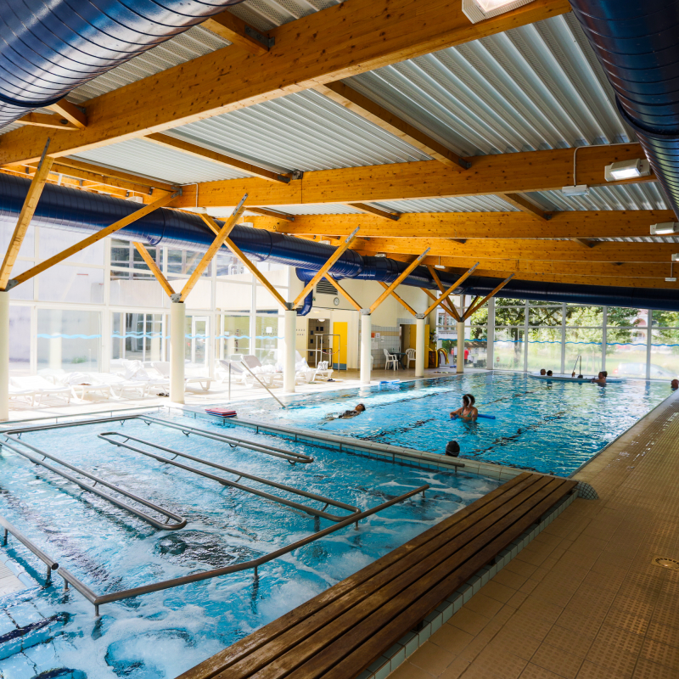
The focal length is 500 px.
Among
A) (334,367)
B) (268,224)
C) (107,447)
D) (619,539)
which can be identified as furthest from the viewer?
(334,367)

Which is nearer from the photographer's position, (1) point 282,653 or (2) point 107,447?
(1) point 282,653

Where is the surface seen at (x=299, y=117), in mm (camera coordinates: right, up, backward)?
(-463, 2551, -5789)

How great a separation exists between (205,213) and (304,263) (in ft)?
10.7

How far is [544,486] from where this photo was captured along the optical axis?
5.34m

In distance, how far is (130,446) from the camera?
7.21 meters

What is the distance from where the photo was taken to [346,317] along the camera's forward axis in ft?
69.7

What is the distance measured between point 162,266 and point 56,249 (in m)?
3.07

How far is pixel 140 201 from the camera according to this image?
9.73m

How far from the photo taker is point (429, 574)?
3.34 m

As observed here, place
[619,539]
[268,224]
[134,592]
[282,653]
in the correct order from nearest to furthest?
[282,653]
[134,592]
[619,539]
[268,224]

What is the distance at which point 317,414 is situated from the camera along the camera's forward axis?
10516 mm

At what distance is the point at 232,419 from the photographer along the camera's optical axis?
9414 mm

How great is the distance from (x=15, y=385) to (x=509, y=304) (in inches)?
771

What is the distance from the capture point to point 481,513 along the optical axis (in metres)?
4.52

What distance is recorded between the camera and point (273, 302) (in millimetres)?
18297

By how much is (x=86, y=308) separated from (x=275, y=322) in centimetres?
702

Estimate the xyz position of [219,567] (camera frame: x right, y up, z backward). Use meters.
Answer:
(-0.96, -1.83, -4.04)

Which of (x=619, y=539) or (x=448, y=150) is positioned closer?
(x=619, y=539)

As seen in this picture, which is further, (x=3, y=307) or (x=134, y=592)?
(x=3, y=307)

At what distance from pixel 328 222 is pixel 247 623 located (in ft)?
32.9

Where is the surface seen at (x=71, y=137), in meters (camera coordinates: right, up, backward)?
(-3.30, 2.48, -6.21)

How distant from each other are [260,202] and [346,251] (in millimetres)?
5606
